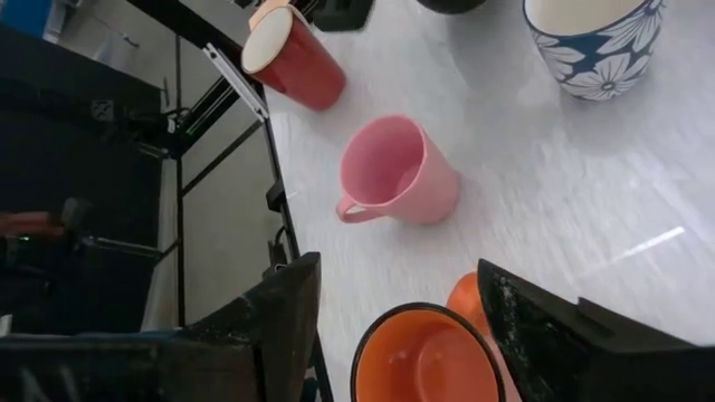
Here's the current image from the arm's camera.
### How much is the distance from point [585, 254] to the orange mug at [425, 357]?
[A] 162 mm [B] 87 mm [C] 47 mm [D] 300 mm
A

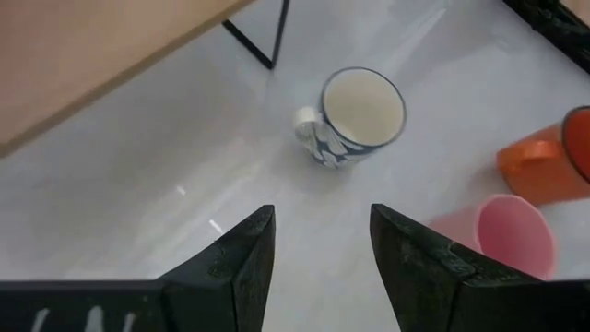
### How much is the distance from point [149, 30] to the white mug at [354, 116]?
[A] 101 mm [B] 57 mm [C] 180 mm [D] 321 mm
C

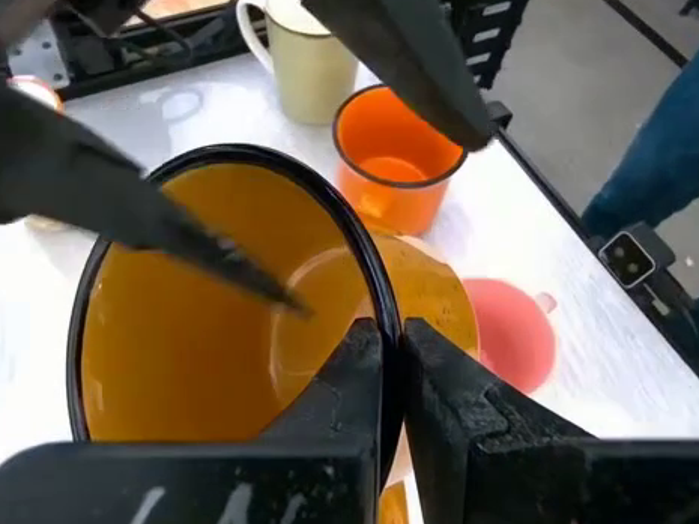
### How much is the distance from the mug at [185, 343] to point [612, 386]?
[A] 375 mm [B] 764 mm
A

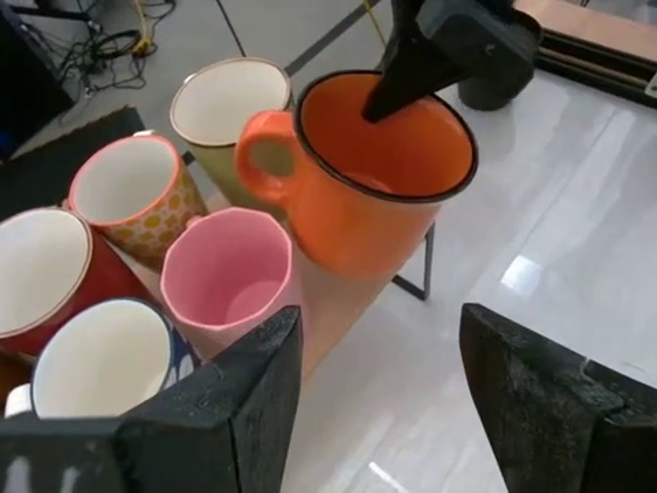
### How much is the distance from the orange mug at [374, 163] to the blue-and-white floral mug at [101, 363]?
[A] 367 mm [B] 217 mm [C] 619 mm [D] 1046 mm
B

